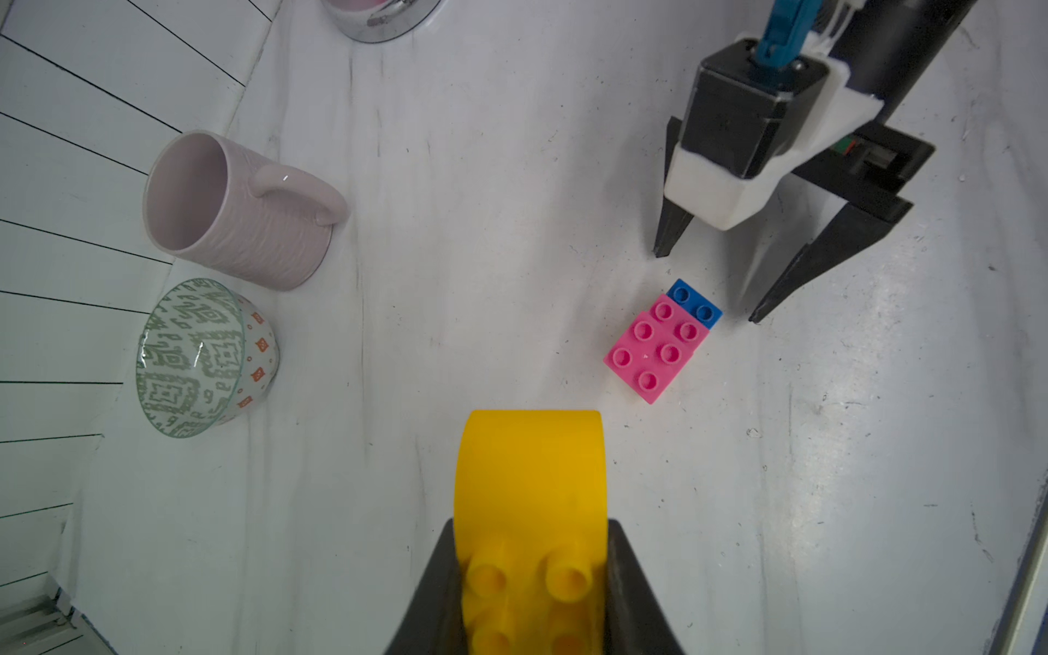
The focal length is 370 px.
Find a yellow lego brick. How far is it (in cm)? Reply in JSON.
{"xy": [529, 476], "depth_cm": 7.4}
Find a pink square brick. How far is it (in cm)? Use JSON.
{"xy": [653, 351], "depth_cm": 19.6}
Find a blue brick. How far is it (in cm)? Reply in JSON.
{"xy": [685, 296], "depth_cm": 21.5}
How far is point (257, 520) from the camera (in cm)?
31.4
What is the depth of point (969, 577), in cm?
19.7
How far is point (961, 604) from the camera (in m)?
0.20
